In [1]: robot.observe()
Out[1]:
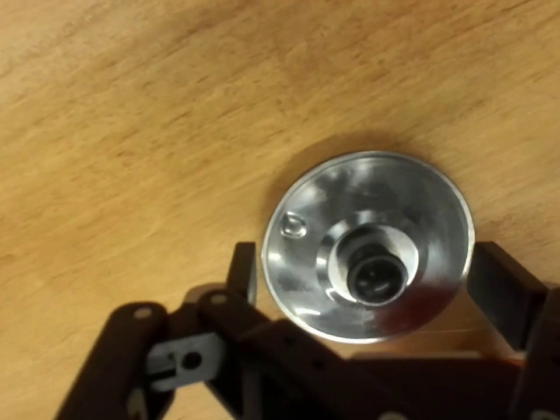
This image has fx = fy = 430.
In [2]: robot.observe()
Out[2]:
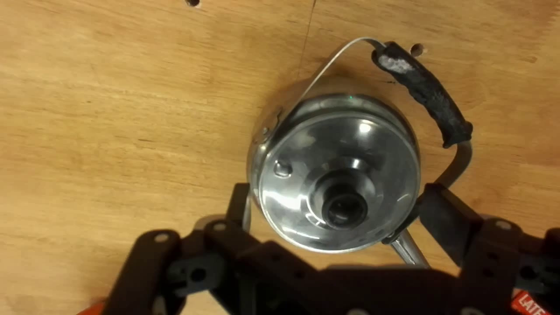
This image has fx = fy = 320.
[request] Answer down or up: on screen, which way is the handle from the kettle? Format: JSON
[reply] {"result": "up"}
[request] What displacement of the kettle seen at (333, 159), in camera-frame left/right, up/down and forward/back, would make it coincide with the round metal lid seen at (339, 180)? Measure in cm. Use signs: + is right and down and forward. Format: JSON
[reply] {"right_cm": 0.3, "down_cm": 1.2, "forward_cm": -0.3}
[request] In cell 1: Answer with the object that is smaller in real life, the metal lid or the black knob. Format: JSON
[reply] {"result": "black knob"}
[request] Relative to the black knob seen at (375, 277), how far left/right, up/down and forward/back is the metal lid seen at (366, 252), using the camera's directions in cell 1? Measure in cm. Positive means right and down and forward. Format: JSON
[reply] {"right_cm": -0.4, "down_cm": -1.0, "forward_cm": 0.0}
